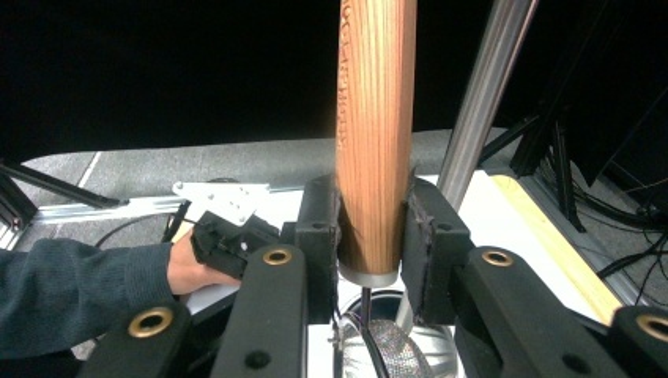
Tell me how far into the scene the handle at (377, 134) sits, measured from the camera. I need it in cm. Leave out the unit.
9.2

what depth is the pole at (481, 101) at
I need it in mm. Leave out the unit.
161

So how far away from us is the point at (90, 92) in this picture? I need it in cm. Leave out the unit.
114.2

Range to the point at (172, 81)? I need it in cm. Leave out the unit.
117.6

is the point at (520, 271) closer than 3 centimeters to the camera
no

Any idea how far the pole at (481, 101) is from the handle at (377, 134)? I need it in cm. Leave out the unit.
9.4

